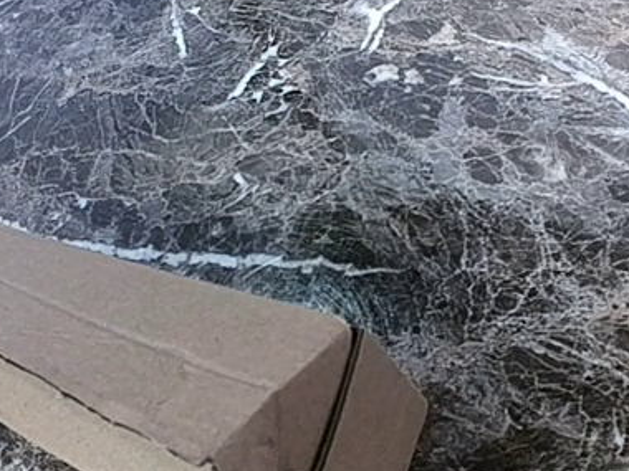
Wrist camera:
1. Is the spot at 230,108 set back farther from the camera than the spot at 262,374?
Yes
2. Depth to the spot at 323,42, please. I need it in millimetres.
Somewhere near 277 millimetres.
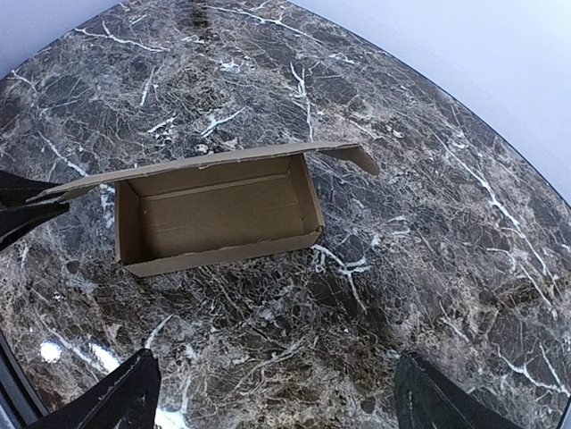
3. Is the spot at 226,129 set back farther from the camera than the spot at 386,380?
Yes
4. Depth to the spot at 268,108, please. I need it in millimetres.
Somewhere near 384 millimetres.
